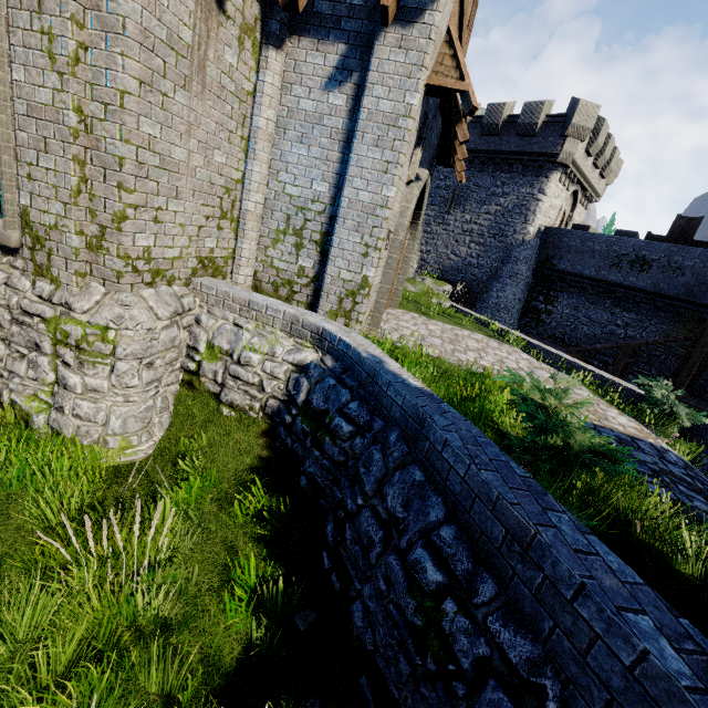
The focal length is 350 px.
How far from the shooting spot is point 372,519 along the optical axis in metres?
3.53

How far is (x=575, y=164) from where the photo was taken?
2253 centimetres

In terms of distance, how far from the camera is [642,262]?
20078mm

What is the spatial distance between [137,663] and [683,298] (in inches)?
1001

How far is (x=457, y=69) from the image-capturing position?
245 inches

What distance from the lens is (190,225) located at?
609 centimetres

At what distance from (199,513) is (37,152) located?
5.29 metres

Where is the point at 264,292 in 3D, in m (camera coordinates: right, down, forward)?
(-1.98, -1.37, 7.89)

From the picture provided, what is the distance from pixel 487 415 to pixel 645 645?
386 cm

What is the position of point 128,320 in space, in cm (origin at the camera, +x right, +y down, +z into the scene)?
(-325, -49, 511)

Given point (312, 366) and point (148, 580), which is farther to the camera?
point (312, 366)

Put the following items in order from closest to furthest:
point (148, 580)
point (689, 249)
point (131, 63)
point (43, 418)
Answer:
point (148, 580)
point (131, 63)
point (43, 418)
point (689, 249)

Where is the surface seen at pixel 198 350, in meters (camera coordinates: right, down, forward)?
(-2.64, -0.07, 6.01)

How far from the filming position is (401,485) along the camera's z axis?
3.45 meters

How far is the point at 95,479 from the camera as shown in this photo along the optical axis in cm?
505

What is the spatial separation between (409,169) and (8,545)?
28.0 feet

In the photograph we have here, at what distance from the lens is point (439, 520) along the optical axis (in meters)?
3.04

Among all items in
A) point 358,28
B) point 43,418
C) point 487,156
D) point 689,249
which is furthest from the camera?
point 487,156

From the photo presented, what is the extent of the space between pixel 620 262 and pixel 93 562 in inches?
1037

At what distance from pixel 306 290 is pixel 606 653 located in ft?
22.6

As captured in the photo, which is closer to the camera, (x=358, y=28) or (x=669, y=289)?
(x=358, y=28)

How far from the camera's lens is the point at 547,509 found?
259 cm

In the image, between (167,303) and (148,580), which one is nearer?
(148,580)
